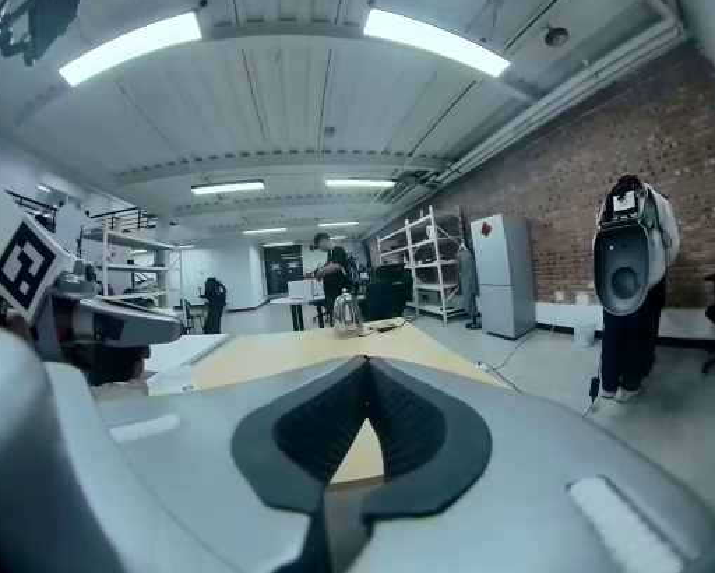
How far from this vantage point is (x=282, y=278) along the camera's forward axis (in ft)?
17.54

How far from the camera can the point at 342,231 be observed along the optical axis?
210.56 inches

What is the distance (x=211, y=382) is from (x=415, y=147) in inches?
138.36

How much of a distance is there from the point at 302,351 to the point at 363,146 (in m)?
2.89

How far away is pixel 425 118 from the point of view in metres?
2.04

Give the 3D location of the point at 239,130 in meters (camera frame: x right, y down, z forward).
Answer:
(-1.460, -1.800, 1.941)

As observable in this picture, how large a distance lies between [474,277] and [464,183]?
169.4cm

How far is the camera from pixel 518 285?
2.12 meters

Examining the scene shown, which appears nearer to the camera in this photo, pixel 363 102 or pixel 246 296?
pixel 363 102

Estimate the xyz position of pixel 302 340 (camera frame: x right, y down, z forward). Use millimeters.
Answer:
(-280, 277, 1071)

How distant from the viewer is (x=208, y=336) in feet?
3.88

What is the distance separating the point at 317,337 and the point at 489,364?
1.74 meters

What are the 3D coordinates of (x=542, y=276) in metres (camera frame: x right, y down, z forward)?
(2.316, -0.054, 2.117)

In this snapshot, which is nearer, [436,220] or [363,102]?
[363,102]

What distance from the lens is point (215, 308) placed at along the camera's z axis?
2.05 metres

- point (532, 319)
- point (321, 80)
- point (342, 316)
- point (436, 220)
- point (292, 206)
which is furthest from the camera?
point (292, 206)

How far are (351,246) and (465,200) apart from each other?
3165 millimetres

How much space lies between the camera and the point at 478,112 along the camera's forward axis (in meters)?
1.85

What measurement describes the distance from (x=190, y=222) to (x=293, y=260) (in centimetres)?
285.5

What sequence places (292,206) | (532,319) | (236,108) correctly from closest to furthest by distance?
(236,108)
(532,319)
(292,206)

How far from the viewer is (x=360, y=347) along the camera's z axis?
886 mm

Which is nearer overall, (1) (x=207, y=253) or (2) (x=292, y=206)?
(2) (x=292, y=206)

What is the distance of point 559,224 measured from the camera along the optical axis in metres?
1.76
